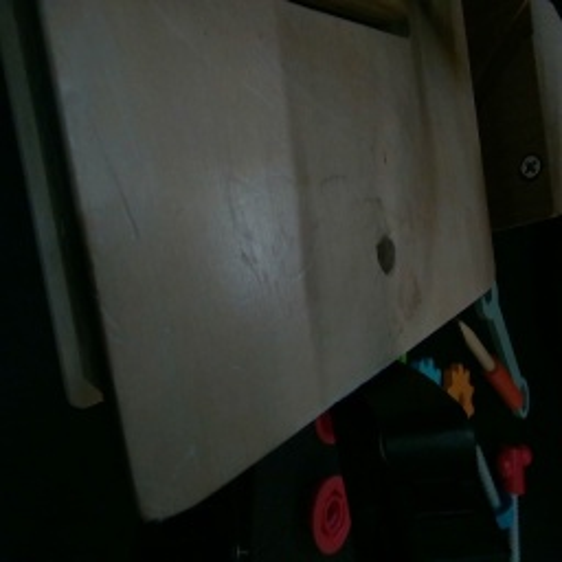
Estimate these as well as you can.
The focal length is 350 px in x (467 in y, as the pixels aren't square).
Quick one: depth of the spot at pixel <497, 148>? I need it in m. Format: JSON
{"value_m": 0.162}
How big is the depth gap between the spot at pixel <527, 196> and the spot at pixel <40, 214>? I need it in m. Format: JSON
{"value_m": 0.030}
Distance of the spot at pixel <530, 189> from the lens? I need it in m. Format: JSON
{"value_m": 0.154}
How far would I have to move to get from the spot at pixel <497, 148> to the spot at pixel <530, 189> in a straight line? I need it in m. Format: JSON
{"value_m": 0.021}
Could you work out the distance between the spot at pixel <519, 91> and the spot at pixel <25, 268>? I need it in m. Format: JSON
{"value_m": 0.222}
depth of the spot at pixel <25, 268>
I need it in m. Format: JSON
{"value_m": 0.142}
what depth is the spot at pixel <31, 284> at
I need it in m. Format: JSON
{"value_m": 0.143}
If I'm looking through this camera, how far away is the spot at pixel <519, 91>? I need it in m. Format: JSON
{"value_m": 0.153}
